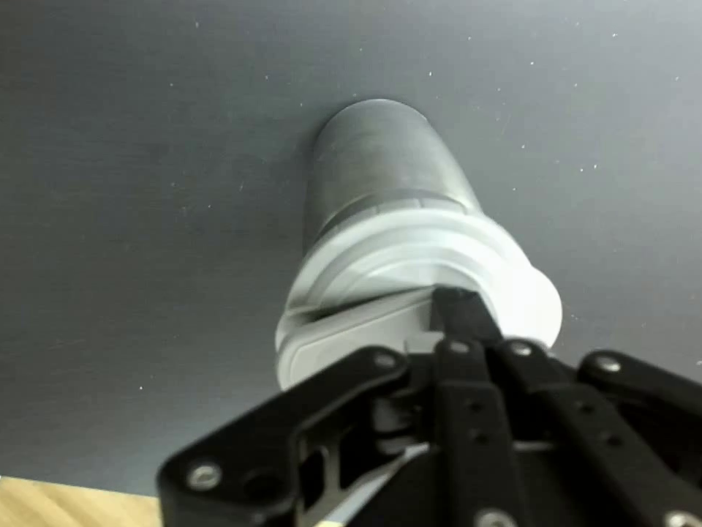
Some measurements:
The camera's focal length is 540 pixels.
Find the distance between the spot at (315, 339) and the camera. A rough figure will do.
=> approx. 16 cm
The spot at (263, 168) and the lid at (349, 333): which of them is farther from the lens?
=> the spot at (263, 168)
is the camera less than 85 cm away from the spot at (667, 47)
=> yes
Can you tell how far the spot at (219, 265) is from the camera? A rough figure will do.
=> approx. 43 cm
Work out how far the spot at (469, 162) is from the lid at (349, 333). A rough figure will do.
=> approx. 27 cm
